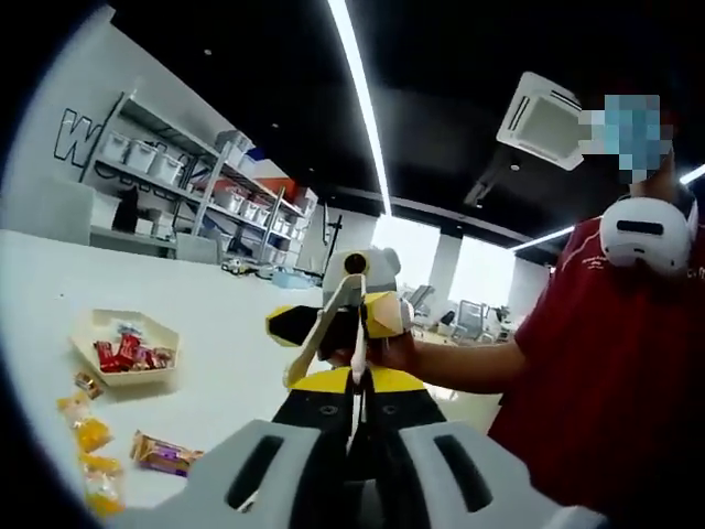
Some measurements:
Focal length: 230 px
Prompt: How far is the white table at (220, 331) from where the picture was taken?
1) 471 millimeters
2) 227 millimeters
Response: 1) 471 millimeters

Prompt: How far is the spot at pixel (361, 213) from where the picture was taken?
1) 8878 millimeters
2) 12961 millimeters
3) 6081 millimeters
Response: 3) 6081 millimeters

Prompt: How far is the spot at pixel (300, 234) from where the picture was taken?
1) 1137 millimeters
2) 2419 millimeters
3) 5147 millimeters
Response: 3) 5147 millimeters

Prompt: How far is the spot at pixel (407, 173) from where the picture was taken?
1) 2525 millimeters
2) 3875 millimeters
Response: 2) 3875 millimeters

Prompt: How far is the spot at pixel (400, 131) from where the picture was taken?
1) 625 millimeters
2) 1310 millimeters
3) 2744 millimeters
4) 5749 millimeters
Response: 3) 2744 millimeters

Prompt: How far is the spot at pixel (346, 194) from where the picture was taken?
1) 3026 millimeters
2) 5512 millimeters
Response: 2) 5512 millimeters

